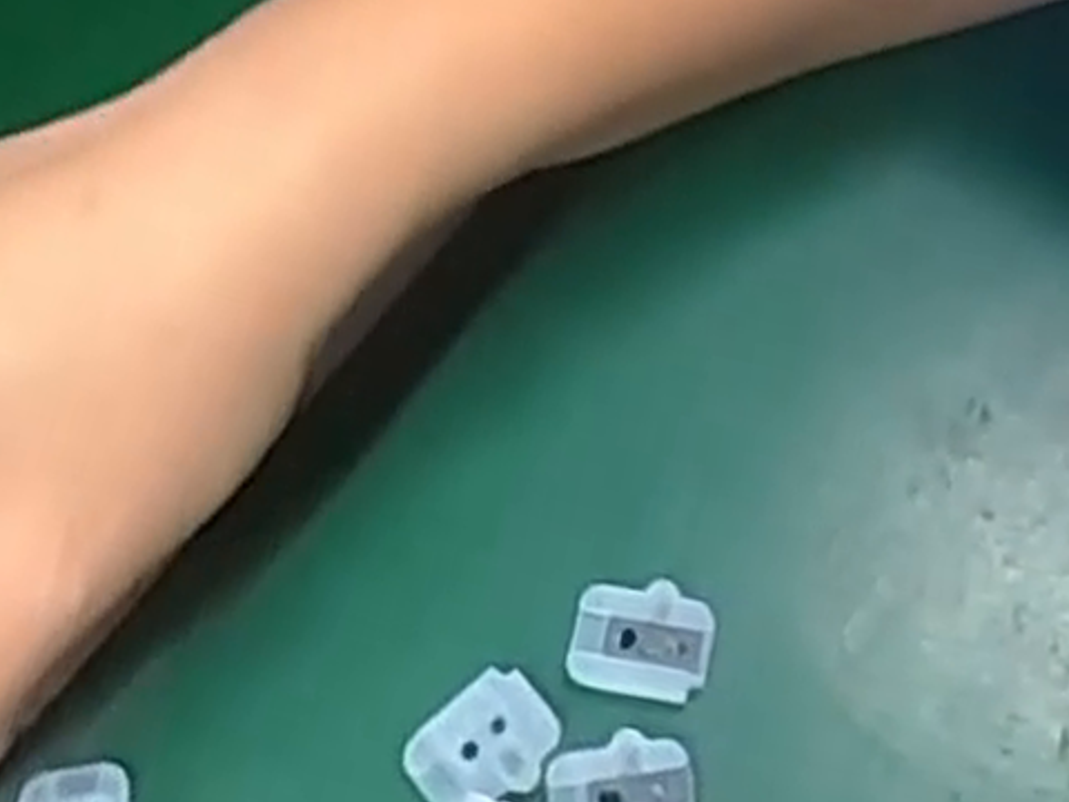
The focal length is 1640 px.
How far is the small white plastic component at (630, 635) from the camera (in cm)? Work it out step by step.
Endpoints: (568, 643), (714, 643)
True span ≈ 2.3 cm
Apparent span = 714 - 568 = 146 px
Distance = focal length * true span / apparent span = 1640 * 2.3 / 146 = 25.8 cm
